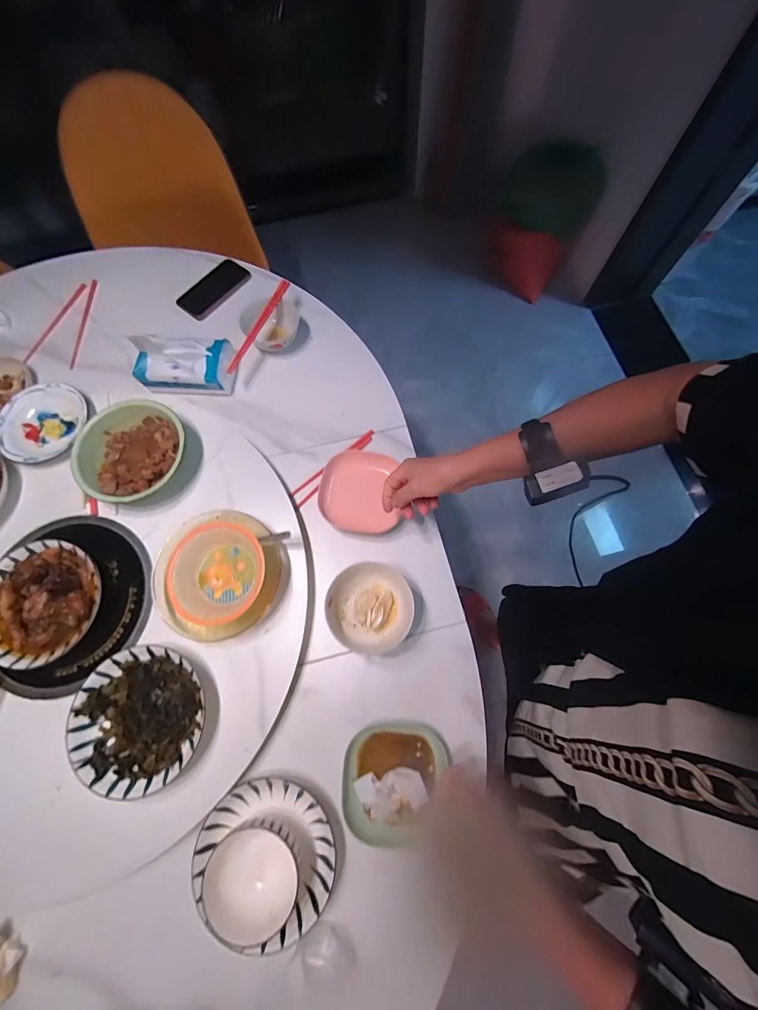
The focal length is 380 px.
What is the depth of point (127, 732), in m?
0.497
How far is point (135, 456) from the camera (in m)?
0.594
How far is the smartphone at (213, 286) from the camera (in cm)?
80.1
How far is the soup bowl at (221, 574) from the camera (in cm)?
53.3
